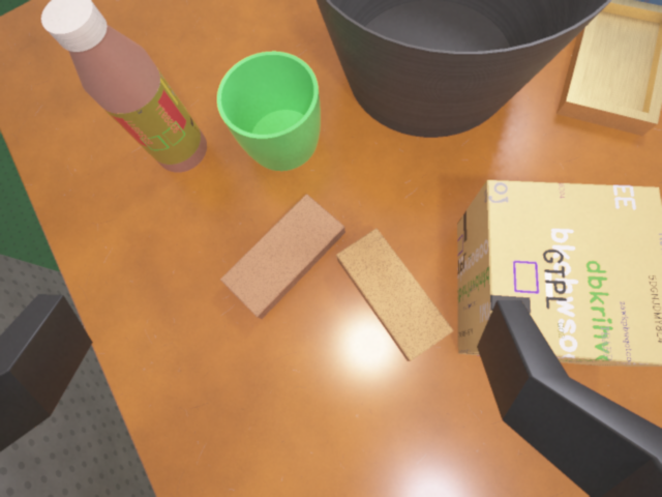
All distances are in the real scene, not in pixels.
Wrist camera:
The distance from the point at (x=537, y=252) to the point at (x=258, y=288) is 19 cm.
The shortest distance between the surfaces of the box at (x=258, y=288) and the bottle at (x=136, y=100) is 10 cm.
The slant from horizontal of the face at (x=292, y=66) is 89 degrees.
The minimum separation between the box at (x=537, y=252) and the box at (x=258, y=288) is 9 cm.
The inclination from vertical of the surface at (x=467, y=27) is 90 degrees.
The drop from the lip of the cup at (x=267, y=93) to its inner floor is 6 cm.
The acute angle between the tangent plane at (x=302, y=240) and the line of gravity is 90 degrees.
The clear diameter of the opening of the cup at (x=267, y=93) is 7 cm.
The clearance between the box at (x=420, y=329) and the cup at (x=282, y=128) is 9 cm.
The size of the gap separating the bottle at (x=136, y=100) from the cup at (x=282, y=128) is 3 cm.
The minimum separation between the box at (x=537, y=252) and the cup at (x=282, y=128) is 13 cm.
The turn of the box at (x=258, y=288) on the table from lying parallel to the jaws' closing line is 47 degrees.
